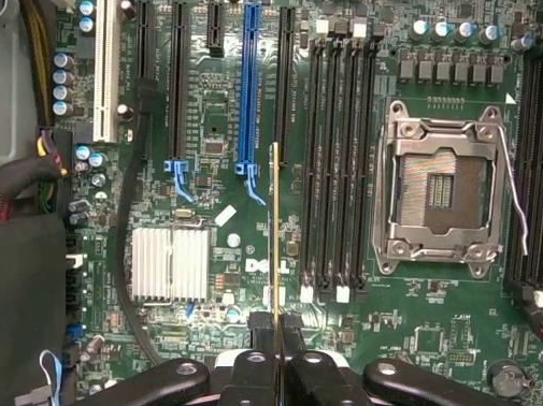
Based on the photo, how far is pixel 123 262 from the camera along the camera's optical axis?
0.253 metres

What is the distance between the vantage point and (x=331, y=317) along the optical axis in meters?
0.261

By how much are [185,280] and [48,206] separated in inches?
3.39

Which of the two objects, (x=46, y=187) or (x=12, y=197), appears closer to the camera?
(x=12, y=197)

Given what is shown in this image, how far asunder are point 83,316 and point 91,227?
0.184 ft

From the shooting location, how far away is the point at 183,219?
0.253 metres

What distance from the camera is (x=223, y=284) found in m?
0.257

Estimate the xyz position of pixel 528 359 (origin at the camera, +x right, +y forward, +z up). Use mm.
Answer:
(160, 268, -97)

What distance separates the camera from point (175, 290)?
0.816 ft

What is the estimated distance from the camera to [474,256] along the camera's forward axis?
25.5cm

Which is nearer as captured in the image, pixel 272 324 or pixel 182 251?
pixel 272 324

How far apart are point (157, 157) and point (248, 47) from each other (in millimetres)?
83

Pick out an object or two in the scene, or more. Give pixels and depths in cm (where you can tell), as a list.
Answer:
- motherboard [234,292]: 25.8 cm
- empty CPU socket [440,191]: 25.4 cm
- ram [276,248]

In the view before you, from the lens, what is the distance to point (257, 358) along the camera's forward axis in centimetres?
11.2

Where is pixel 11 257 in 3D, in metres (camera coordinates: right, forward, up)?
(-0.112, 0.177, -0.023)

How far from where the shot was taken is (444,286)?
0.857 ft

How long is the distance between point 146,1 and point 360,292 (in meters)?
0.205

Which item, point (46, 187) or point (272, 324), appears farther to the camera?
point (46, 187)
